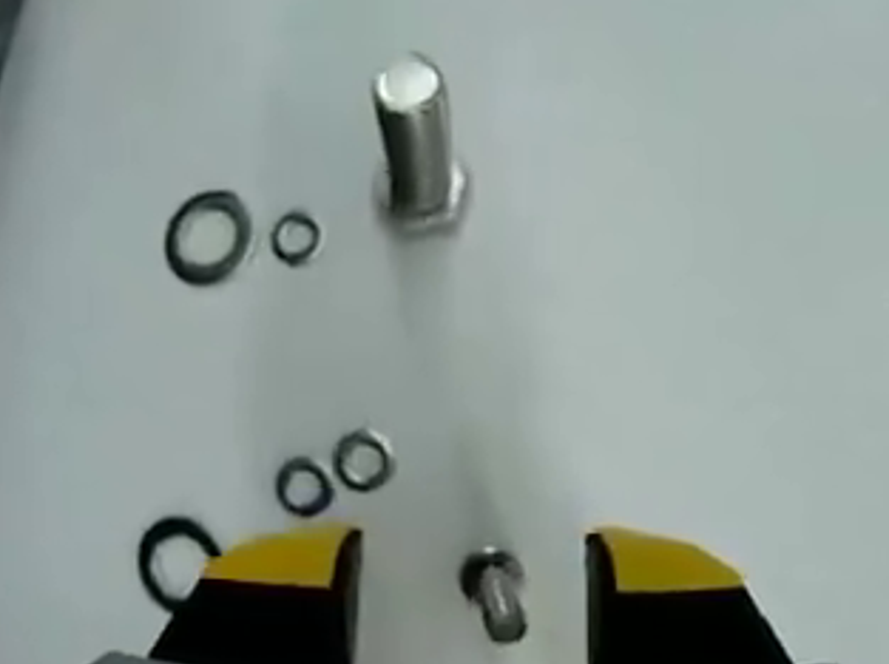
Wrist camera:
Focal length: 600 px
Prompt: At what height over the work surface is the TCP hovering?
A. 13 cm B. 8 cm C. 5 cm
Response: C

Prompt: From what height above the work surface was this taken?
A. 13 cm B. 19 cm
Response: B

